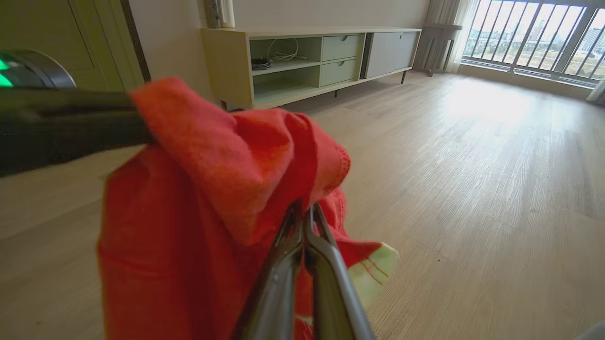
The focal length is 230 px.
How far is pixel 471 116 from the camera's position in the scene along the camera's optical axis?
5.634 ft

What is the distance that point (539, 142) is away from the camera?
1.366m

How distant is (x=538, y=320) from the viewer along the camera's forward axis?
53.7cm

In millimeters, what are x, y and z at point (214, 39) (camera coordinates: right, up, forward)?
(-457, 680, 1208)

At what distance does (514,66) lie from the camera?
2.742 metres

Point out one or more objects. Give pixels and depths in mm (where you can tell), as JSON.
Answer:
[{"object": "white striped cuff", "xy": [373, 274]}, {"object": "low cabinet", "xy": [306, 57], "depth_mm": 1500}]

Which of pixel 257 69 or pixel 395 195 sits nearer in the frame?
pixel 395 195

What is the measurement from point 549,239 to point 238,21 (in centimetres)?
179.8

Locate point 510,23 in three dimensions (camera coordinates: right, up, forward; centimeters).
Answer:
(247.9, 174.4, 266.2)

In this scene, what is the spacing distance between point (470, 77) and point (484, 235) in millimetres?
2925

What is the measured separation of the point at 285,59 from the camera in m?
1.469

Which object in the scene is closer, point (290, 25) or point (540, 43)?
point (290, 25)

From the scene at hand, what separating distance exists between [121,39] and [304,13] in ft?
3.919

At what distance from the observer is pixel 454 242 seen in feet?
2.429

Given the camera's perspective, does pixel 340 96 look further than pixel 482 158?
Yes

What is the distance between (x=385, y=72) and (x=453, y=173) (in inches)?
51.46

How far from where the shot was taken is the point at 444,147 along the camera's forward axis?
1.292 metres

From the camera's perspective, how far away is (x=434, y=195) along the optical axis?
3.080 feet
